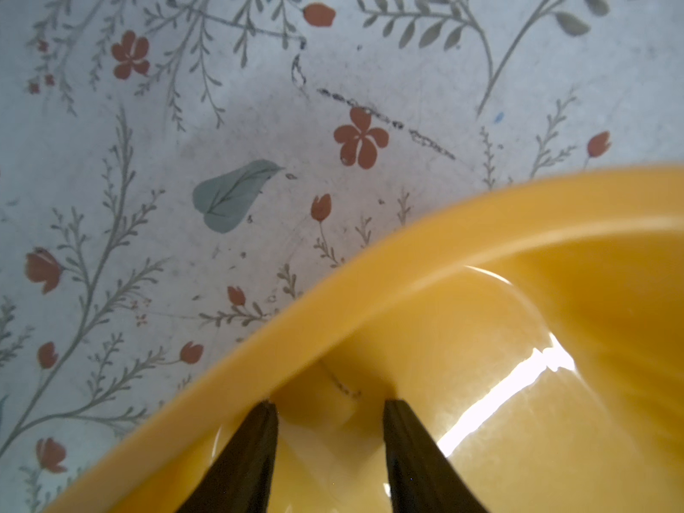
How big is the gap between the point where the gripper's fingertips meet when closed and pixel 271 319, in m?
0.037

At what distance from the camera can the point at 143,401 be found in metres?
0.107

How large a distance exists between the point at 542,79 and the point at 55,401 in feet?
0.651

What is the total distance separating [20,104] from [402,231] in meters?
0.138

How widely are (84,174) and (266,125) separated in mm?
67

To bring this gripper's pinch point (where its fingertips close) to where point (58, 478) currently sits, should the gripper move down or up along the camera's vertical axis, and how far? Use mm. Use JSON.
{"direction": "down", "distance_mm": 35}

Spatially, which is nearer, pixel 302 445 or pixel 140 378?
pixel 302 445

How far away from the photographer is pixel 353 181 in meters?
0.090

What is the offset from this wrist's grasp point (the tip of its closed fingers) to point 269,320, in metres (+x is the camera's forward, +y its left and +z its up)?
(0.002, 0.023, 0.029)

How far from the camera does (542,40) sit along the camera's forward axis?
0.259 ft

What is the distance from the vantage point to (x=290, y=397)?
9.5cm

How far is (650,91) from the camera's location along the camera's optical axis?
0.256ft

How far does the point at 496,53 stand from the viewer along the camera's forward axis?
8.1cm

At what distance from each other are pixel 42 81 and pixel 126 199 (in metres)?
0.047

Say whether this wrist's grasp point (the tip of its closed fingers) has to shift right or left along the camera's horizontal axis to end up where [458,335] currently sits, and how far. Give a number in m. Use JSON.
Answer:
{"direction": "right", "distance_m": 0.037}

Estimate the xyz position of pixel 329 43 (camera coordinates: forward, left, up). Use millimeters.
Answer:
(86, 4, 60)

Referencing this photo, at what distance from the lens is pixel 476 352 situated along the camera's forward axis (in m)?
0.088

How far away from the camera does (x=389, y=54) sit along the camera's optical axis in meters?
0.084

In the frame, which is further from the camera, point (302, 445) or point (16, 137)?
point (16, 137)

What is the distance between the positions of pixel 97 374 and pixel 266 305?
7.3cm

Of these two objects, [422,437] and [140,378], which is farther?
[140,378]

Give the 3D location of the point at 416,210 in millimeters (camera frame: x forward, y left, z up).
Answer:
(89, -23, 13)

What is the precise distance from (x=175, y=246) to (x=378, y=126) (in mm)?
77

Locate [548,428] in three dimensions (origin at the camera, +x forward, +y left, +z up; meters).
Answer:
(0.089, -0.063, -0.049)

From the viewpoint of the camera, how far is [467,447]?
3.49 inches
